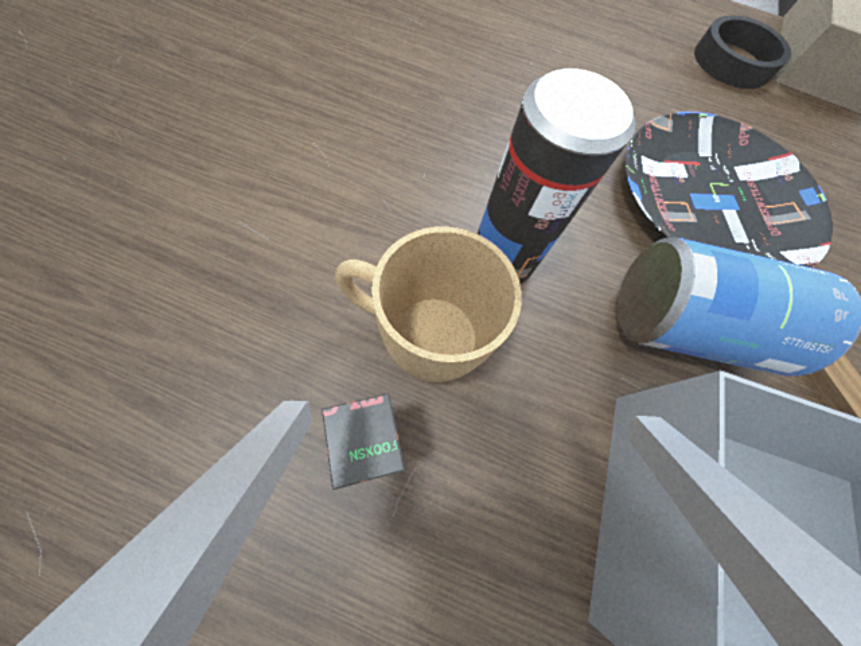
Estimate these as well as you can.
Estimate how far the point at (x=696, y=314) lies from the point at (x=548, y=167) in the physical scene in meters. 0.130
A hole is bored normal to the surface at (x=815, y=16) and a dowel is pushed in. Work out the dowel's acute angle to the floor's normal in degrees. 90
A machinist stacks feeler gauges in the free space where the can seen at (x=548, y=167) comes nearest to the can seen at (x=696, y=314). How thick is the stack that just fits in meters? 0.068
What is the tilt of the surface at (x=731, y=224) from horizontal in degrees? 0
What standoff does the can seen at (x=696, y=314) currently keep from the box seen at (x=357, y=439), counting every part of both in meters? 0.172
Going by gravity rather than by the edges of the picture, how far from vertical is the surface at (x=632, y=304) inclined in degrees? 0
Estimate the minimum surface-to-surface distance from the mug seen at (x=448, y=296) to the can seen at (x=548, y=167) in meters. 0.024
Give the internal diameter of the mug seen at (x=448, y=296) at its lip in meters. 0.070
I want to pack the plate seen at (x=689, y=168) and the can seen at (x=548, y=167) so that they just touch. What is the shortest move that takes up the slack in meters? 0.101
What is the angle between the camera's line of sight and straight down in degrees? 22
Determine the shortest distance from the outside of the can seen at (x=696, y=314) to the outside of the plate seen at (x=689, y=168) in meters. 0.013
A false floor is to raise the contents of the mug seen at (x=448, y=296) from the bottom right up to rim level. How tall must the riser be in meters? 0.076
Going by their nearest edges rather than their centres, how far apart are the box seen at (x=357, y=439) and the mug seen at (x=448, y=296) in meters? 0.021
